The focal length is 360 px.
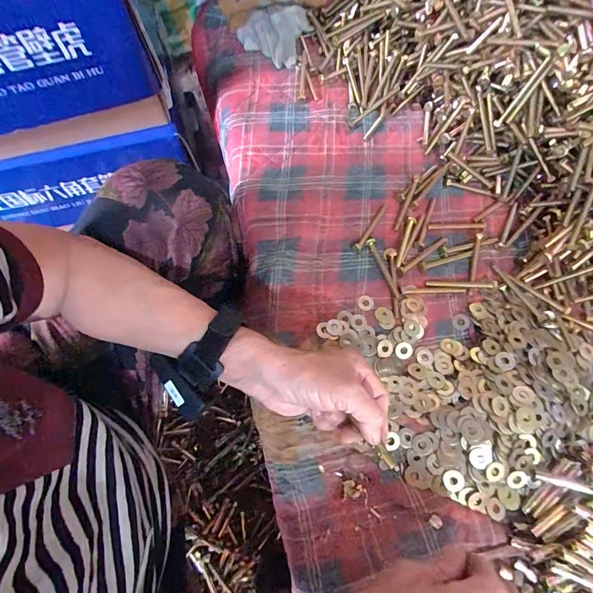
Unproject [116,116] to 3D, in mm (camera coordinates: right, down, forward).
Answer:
(-263, -263, 522)

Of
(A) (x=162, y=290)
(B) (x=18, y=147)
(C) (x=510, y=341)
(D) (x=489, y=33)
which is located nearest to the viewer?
(A) (x=162, y=290)

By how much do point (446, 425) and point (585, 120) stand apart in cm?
39.3

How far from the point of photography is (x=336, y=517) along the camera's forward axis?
34.7 centimetres

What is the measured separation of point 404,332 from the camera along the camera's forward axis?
0.419 metres

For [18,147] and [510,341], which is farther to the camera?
[18,147]

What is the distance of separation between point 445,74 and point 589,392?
442 millimetres

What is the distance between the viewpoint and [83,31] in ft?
1.366

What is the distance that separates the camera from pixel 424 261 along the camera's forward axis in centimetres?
45.7

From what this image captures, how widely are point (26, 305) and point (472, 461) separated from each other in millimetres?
415

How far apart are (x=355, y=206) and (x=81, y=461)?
40.8 centimetres

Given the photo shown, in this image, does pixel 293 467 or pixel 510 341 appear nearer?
pixel 293 467

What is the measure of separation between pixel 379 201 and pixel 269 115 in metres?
0.208

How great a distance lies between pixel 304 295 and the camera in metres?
0.432

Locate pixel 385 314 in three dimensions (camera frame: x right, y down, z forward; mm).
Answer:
(106, 22, 429)

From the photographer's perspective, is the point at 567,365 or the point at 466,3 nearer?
the point at 567,365

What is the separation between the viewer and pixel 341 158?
51.5cm

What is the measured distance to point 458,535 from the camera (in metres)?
0.342

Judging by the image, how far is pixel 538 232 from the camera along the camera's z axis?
0.458m

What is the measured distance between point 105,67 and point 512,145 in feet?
1.796

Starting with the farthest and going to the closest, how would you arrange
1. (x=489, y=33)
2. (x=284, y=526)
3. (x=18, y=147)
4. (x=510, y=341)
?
(x=18, y=147)
(x=489, y=33)
(x=510, y=341)
(x=284, y=526)

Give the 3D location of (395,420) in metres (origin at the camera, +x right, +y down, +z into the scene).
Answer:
(0.105, 0.131, 0.378)

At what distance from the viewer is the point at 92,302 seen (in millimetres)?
291
